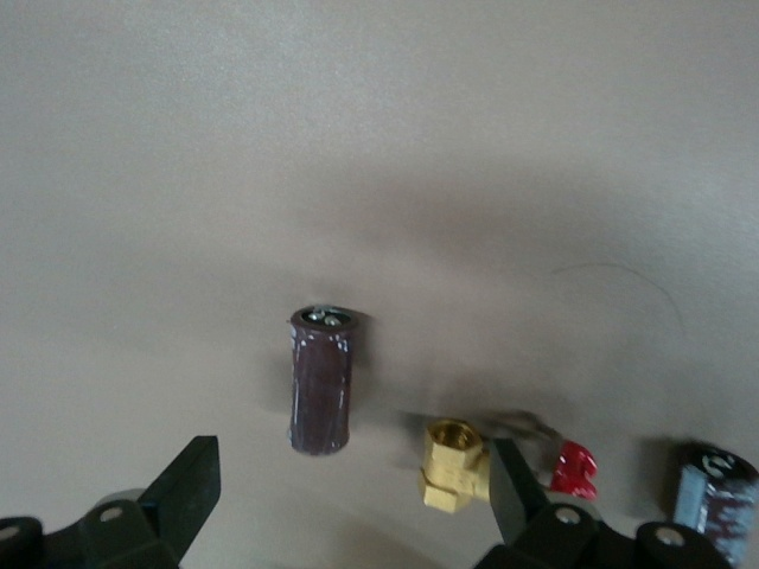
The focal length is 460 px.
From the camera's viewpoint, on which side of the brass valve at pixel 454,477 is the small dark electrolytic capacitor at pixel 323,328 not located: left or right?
right

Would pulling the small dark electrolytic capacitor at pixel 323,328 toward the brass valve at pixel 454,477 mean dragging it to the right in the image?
yes

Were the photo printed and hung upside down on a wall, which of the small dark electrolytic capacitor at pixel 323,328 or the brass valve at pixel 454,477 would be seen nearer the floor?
the small dark electrolytic capacitor

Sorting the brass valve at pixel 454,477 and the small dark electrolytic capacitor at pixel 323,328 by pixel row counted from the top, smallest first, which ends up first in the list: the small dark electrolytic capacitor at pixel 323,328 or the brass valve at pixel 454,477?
the small dark electrolytic capacitor

